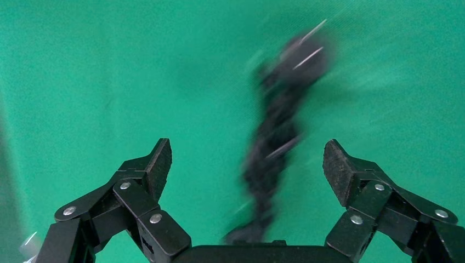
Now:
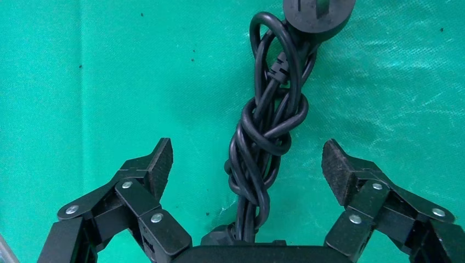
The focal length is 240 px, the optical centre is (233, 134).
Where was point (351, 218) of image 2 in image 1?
on the gripper
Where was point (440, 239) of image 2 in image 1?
on the gripper
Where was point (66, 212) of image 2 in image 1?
on the gripper
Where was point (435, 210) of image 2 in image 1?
on the gripper
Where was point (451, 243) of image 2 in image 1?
on the gripper
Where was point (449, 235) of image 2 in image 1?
on the gripper
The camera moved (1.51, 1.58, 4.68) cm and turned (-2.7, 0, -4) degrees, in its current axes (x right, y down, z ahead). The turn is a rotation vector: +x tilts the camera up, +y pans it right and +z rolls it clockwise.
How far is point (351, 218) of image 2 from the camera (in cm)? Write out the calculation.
Same point in image 1: it moves with the camera, so can't triangulate
Depth by eye ~ 8.5 cm
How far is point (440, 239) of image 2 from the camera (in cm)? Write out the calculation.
Same point in image 1: it moves with the camera, so can't triangulate
Depth by eye ~ 8.0 cm
